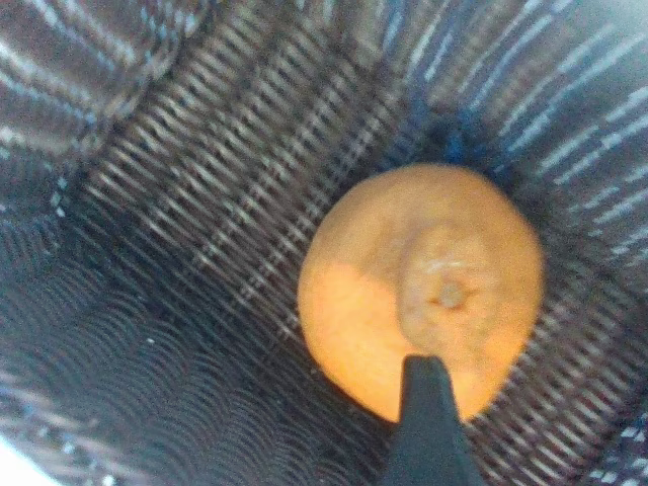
Tell me the distance between pixel (242,199) and pixel (262,457).
(A) 0.18m
(B) 0.10m
B
Tell me the distance between pixel (210,237) and pixel (336,67).
(A) 0.05m
(B) 0.09m
B
Tell me the distance between pixel (499,440) and pixel (317,59).
(A) 0.05m
(B) 0.18m
(C) 0.10m
B
is pixel (262,457) nearer to camera compared to pixel (268,238)
(A) Yes
(B) No
A
